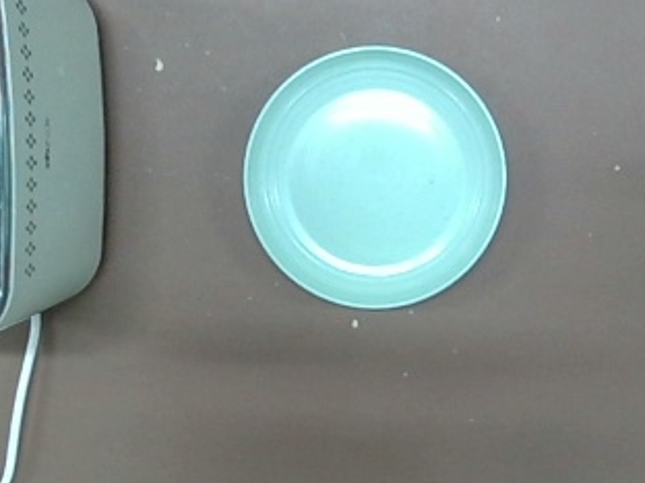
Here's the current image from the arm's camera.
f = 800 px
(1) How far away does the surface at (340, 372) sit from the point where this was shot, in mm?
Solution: 650 millimeters
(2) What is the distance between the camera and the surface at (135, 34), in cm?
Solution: 62.9 centimeters
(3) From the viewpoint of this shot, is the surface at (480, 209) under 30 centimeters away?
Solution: no
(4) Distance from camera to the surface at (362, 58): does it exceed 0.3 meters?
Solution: yes
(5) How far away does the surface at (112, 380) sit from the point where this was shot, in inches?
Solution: 26.2 inches
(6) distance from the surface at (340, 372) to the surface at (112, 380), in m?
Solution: 0.186 meters
